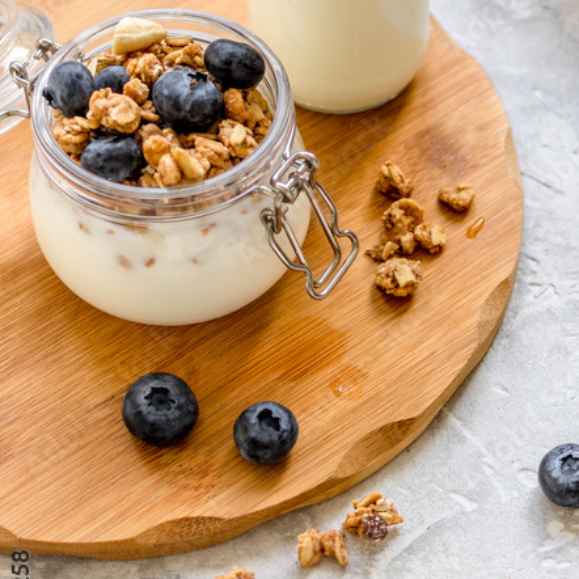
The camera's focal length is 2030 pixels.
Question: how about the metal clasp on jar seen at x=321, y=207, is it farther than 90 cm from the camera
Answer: Nope

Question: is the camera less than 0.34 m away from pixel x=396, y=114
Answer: Nope

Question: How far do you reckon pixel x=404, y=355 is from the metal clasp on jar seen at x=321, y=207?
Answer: 4.5 cm

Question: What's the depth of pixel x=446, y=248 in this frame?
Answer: 55.7 cm

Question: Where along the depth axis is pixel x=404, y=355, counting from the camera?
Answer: 53.5 cm

